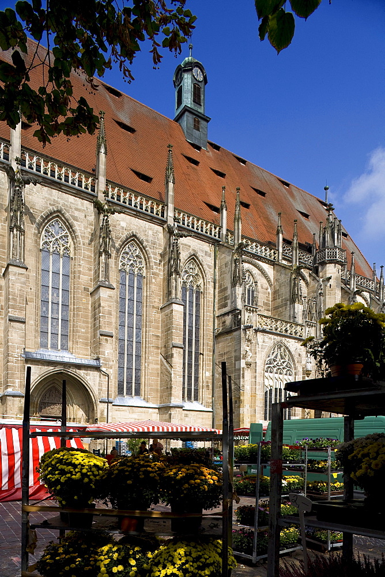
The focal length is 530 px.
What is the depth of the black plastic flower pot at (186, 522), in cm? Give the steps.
Edge pixels: (171, 519), (201, 519)
Actual size ≈ 25.4 cm
Size in pixels = 201 - 171 = 30 px
Distance from the camera = focal length · actual size / size in pixels = 530 · 25.4 / 30 = 448.7 cm
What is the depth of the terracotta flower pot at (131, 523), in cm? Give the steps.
Edge pixels: (119, 524), (144, 524)
Actual size ≈ 21.1 cm
Size in pixels = 144 - 119 = 25 px
Distance from the camera = focal length · actual size / size in pixels = 530 · 21.1 / 25 = 447.3 cm
